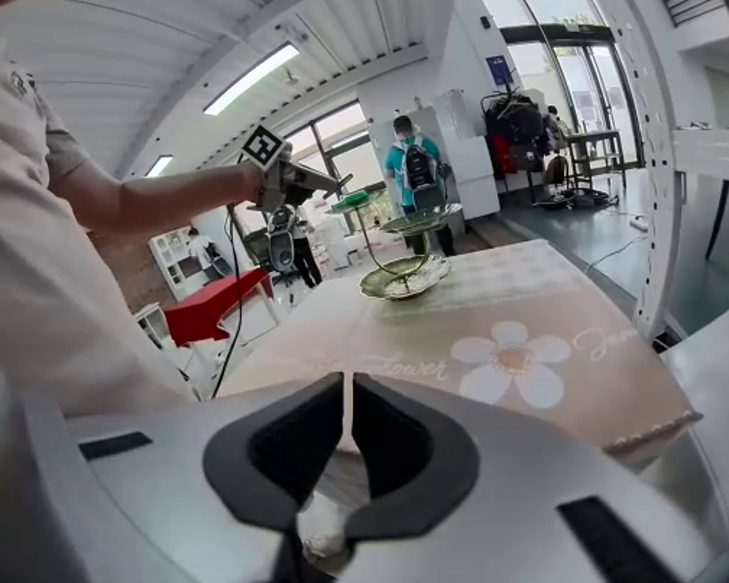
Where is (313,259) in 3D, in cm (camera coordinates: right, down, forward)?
(-71.1, -43.7, 295.3)

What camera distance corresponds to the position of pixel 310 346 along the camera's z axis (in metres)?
0.505

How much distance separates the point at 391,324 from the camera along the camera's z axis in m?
0.480

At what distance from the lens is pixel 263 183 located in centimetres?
33.6

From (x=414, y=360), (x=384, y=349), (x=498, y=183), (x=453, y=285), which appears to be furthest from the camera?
(x=498, y=183)

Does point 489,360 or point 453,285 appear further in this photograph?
point 453,285

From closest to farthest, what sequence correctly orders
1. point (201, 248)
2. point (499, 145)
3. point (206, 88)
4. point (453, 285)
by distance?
point (453, 285), point (206, 88), point (499, 145), point (201, 248)

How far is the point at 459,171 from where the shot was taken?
246.0cm

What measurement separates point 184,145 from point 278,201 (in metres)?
4.056

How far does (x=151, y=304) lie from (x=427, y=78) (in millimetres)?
6118

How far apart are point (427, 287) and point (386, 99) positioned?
3.425 meters

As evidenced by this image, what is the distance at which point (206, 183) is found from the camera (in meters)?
0.300

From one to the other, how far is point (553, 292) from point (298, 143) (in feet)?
14.146

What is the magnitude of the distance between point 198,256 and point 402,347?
4.793 metres

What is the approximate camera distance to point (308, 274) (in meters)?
2.987

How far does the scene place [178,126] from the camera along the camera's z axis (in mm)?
1887

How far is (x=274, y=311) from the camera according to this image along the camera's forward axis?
189.5 centimetres

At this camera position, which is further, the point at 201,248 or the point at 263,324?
the point at 201,248

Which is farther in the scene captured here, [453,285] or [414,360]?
[453,285]

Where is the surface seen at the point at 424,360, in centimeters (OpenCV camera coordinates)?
(10.0, 11.6, 35.7)

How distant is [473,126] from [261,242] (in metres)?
4.110

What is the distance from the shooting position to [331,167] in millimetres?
3440

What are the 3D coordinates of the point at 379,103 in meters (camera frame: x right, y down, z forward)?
(0.259, -2.751, 2.557)
